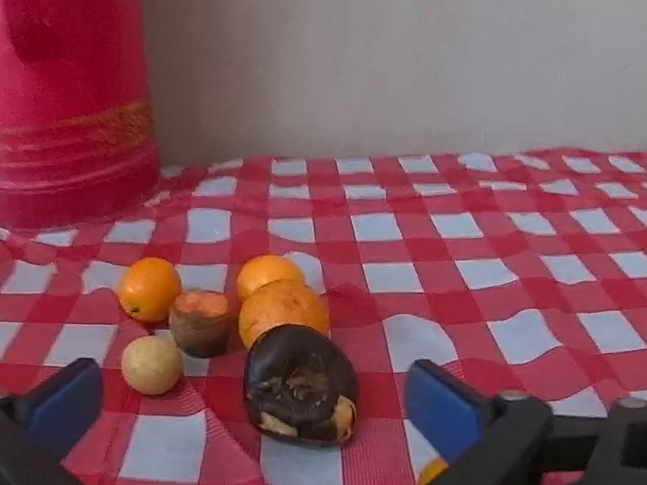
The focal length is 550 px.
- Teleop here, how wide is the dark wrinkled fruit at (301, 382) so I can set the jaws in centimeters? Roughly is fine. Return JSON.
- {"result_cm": 4}
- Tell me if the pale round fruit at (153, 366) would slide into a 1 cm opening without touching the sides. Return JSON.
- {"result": false}
